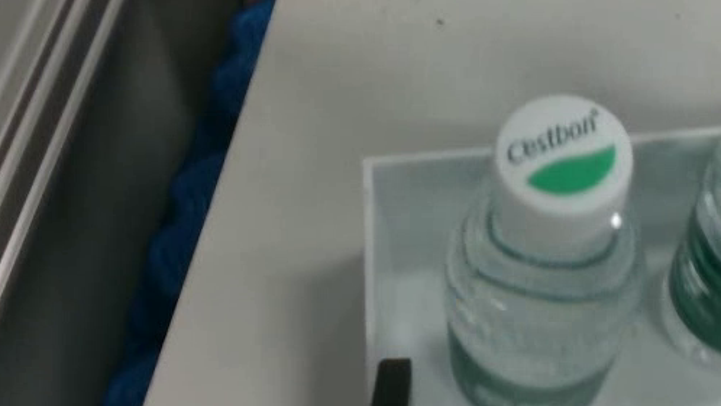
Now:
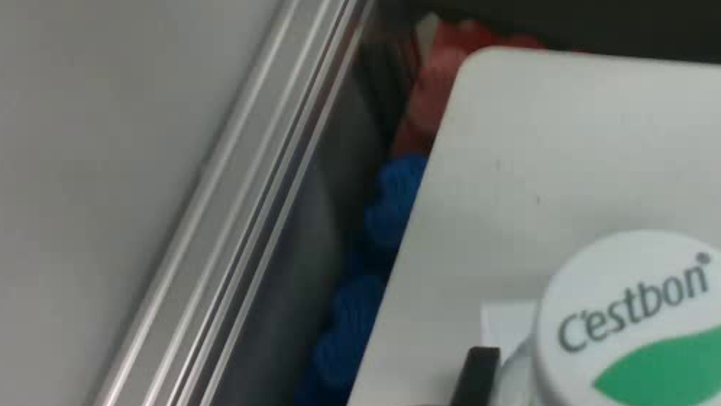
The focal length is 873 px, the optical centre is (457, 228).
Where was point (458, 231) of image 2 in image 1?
[329, 68]
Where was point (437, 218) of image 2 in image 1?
[300, 51]
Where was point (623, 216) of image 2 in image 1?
[554, 44]
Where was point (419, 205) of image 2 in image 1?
[272, 33]
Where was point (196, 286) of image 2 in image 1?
out of view
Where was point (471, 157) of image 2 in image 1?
out of view
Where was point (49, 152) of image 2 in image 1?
out of view
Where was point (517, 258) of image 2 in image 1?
[412, 104]
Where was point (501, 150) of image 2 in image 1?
out of view
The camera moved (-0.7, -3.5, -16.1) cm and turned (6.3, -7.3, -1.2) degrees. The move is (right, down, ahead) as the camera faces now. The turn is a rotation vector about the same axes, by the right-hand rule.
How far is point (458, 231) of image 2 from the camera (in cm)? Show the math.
In image 1: (329, 68)
Lens distortion: small
Corrected for the turn = (329, 68) rotated by (-6.3, 7.3, 1.2) degrees = (445, 165)
Shift in y = 165 - 231 = -66 px
Pixels from centre = 165 - 228 = -63 px
Depth = (focal length * move down - pixels from centre * move ahead) / shift = (873 * (-3.5) - (-63) * (-16.1)) / (-66) = (-3055.5 - 1014.3) / (-66) = -4069.8 / (-66) = 61.7 cm
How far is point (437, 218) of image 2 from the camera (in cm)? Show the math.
In image 1: (300, 51)
Lens distortion: small
Corrected for the turn = (300, 51) rotated by (-6.3, 7.3, 1.2) degrees = (417, 149)
Shift in y = 149 - 218 = -69 px
Pixels from centre = 149 - 228 = -79 px
Depth = (focal length * move down - pixels from centre * move ahead) / shift = (873 * (-3.5) - (-79) * (-16.1)) / (-69) = (-3055.5 - 1271.9) / (-69) = -4327.4 / (-69) = 62.7 cm
